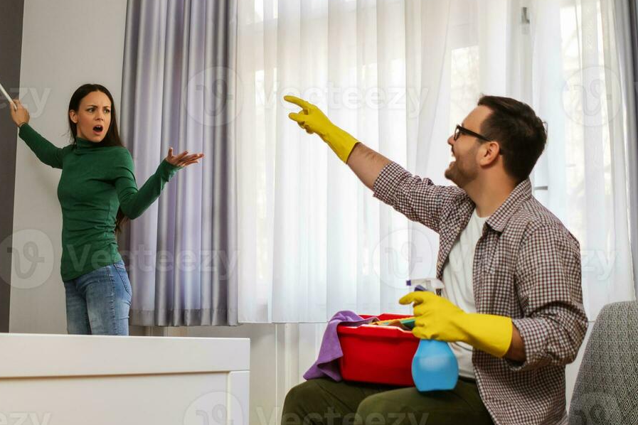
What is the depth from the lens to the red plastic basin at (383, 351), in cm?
153.9
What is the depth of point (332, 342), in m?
1.580
